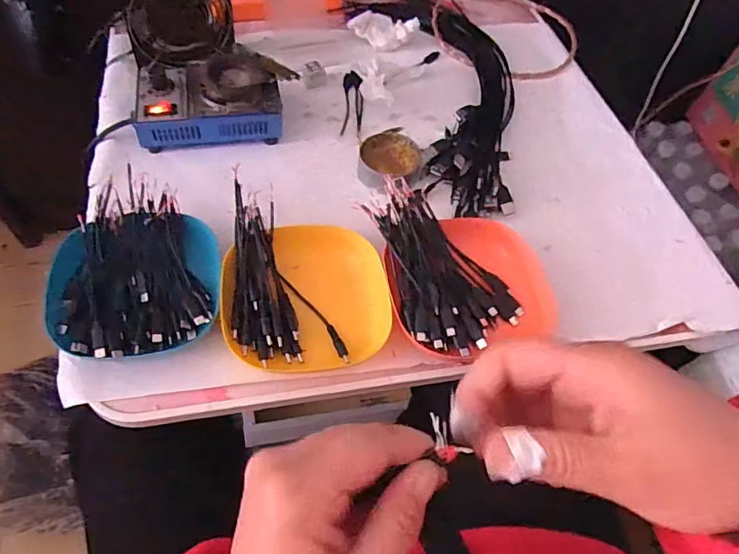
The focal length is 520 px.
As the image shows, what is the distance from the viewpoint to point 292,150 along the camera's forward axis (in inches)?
22.16

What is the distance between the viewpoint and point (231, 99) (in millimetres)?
528

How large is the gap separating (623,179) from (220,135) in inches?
17.08

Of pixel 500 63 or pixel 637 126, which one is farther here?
pixel 637 126

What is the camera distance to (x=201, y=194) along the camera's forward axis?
0.481 metres

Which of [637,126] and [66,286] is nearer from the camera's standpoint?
[66,286]

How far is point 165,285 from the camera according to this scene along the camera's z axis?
0.434 m

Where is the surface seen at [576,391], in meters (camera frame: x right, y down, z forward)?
(0.086, 0.048, 0.226)

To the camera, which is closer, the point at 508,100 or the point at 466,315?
the point at 466,315

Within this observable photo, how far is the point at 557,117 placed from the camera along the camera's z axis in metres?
0.645

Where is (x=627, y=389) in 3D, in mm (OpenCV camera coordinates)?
(104, 46, 222)

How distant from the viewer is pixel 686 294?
514 millimetres

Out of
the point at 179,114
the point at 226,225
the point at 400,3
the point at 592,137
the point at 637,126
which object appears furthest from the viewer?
the point at 637,126

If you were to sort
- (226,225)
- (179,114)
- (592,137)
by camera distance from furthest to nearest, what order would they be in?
(592,137) → (179,114) → (226,225)

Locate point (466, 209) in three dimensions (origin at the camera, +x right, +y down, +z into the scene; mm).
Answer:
(96, -68, 536)

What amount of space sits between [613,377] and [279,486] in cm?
14.2

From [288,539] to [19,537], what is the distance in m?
0.852

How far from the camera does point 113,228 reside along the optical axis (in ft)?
1.460

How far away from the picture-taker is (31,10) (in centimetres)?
63.4

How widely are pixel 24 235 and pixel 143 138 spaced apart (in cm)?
70.1

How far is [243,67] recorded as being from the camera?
1.790 feet

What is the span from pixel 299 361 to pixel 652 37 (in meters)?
0.867

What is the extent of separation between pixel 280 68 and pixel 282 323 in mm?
303
